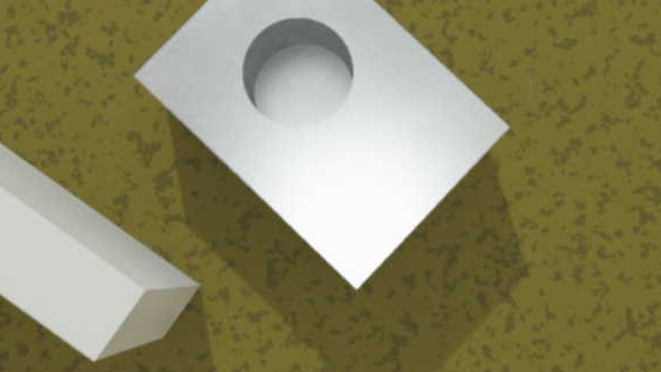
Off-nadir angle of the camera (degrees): 6
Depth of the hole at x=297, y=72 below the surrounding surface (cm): 3.0
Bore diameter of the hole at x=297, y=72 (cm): 3.4
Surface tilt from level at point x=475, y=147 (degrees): 0
